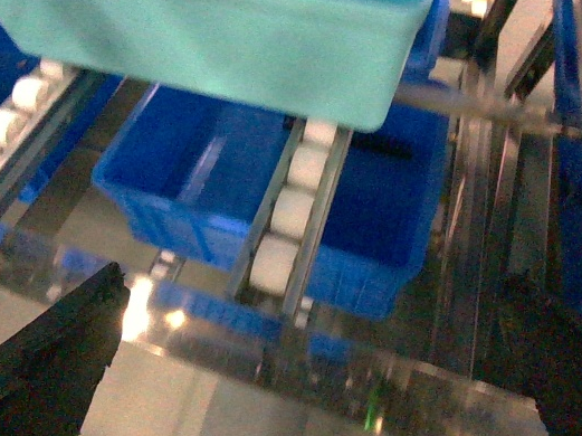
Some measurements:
How far forward, along the gripper's axis, is the bin located at <207, 1> from the tips of the jaws?
Answer:
approximately 7.8 in
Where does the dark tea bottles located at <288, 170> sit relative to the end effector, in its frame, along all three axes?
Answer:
not in this picture
